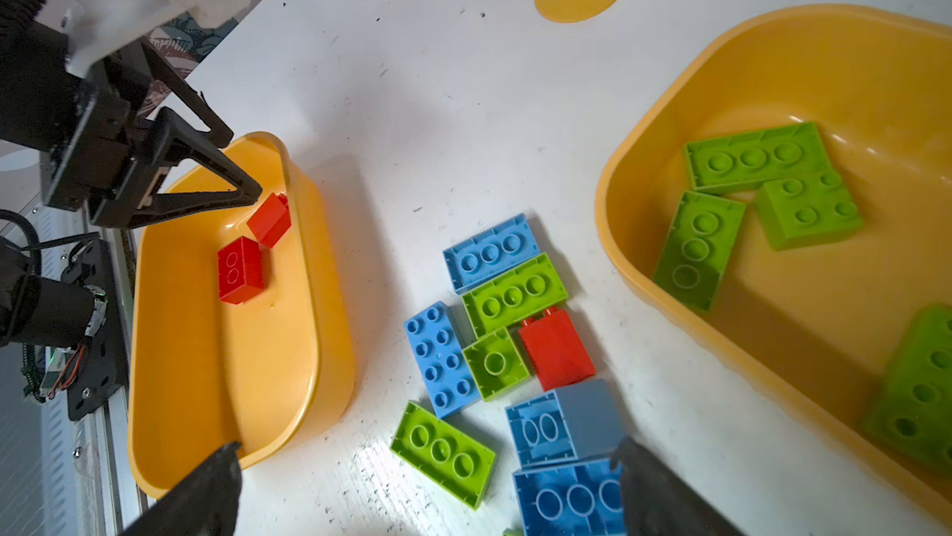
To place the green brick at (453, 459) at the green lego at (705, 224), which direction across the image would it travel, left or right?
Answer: right
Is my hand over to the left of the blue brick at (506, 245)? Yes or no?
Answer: yes
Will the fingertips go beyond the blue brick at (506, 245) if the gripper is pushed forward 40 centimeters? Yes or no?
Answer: yes
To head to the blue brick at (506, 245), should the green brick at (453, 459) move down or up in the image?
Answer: up
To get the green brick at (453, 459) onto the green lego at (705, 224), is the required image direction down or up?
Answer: up
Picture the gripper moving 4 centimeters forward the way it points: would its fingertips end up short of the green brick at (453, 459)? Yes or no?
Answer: yes
